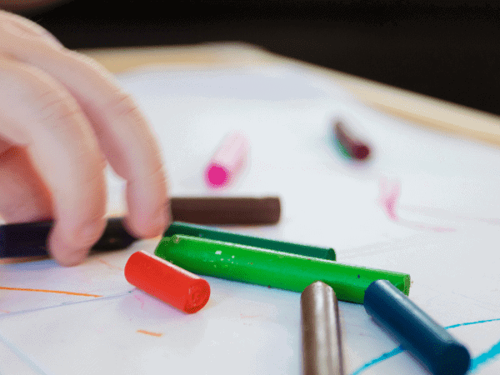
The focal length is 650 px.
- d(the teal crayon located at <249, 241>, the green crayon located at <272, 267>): 0.020 meters
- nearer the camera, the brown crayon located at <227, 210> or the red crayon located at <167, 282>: the red crayon
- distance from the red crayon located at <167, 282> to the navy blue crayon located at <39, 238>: 0.049 meters
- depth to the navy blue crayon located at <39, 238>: 0.193 meters
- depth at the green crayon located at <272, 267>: 0.184 meters
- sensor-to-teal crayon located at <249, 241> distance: 0.201 meters
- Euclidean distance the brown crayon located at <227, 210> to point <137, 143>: 0.050 meters
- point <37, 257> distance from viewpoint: 0.199 meters
